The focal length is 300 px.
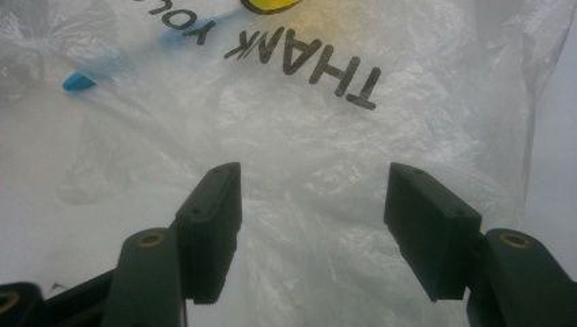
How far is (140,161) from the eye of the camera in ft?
0.64

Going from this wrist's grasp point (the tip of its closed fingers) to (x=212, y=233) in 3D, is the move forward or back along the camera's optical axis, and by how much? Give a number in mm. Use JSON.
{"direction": "back", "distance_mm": 43}

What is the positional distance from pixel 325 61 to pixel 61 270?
20.7 cm

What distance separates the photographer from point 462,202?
0.243 feet

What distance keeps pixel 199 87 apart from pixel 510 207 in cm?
20.9

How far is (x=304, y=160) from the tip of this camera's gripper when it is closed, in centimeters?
6.8

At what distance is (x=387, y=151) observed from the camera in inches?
6.89

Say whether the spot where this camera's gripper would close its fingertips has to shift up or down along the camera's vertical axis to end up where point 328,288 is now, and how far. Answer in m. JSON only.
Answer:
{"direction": "down", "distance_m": 0.055}

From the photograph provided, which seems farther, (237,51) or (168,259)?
(237,51)

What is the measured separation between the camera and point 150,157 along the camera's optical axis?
7.67 inches

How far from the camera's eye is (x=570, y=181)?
0.530ft

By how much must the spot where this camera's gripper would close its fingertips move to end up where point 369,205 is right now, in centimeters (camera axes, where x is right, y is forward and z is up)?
(3.6, 5.2, -1.6)

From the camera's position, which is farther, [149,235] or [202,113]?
[202,113]

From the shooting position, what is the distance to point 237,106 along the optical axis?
0.20m

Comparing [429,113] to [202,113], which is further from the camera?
[202,113]

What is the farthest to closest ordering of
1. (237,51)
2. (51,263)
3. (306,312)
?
(237,51)
(51,263)
(306,312)

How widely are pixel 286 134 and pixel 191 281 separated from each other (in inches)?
5.07

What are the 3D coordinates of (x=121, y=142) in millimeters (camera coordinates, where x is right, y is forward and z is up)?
(-115, 203, 15)

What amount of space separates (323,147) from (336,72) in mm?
57

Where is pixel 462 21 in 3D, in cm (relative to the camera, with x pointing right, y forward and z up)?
(12.8, 21.7, 10.5)

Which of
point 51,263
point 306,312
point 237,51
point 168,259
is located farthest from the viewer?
point 237,51

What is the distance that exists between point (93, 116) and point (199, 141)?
0.297 ft

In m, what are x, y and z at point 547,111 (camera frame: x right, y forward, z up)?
(0.162, 0.184, 0.033)

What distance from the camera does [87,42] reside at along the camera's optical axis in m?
0.26

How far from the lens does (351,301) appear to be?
0.14 metres

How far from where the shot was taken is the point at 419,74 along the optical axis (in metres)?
0.19

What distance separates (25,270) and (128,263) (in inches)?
6.51
